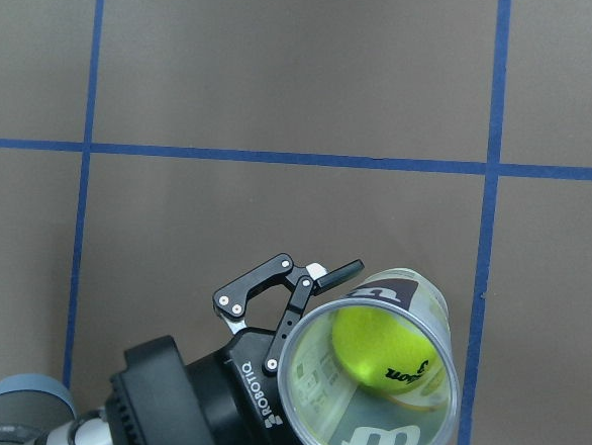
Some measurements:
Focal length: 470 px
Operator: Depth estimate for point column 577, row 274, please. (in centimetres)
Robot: 36.0 cm.
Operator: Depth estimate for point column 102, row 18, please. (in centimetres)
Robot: 49.3 cm.
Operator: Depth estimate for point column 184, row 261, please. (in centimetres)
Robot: 45.9 cm.
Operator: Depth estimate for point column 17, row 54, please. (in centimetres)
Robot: 52.5 cm.
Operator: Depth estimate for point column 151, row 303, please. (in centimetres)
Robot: 46.9 cm.
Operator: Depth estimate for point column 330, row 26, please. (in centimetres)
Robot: 42.1 cm.
